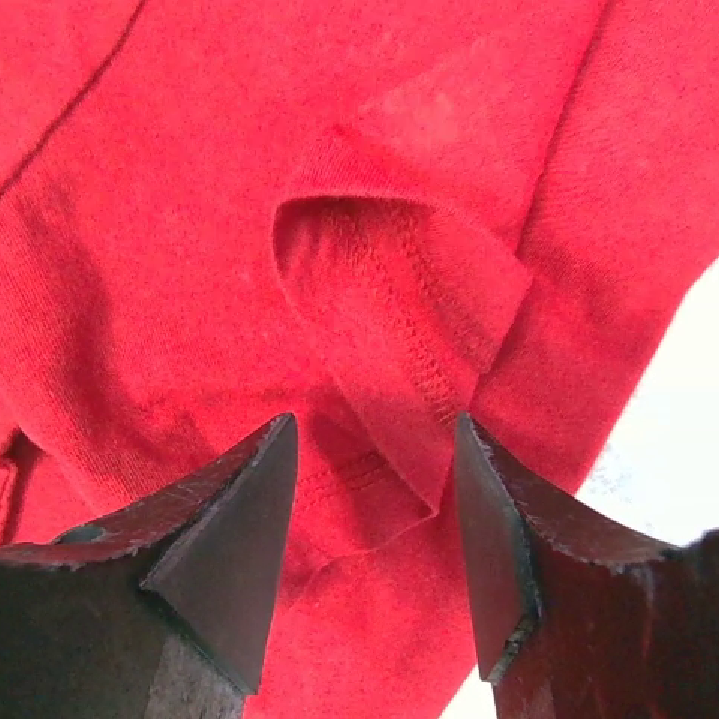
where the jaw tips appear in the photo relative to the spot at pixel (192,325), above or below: below
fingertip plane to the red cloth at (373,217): 3cm
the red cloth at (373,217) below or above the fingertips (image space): above
